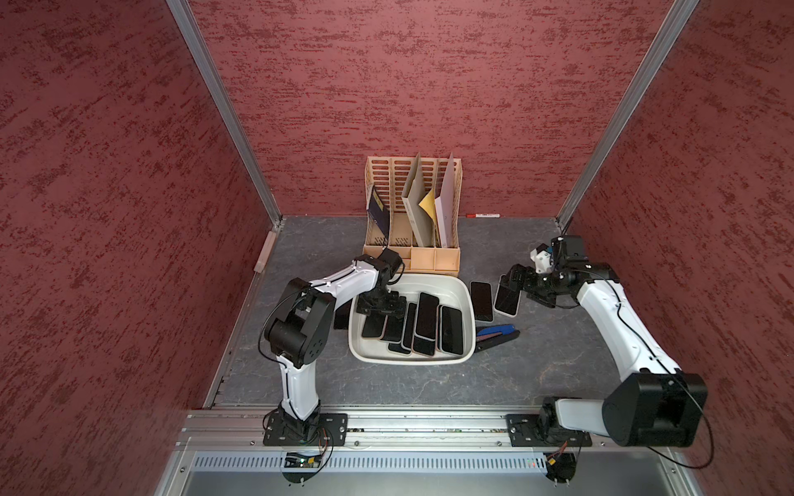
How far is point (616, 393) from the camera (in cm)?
44.9
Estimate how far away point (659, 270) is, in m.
0.798
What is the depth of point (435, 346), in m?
0.870
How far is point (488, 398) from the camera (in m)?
0.809
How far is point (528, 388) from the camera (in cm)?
82.9
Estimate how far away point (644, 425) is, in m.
0.413
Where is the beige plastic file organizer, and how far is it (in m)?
(414, 257), 1.043 m
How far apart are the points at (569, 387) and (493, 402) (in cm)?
22.4
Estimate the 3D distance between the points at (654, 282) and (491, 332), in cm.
45.7
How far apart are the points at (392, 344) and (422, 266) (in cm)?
27.8
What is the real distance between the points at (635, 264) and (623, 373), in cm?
56.2
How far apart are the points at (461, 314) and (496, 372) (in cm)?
18.9
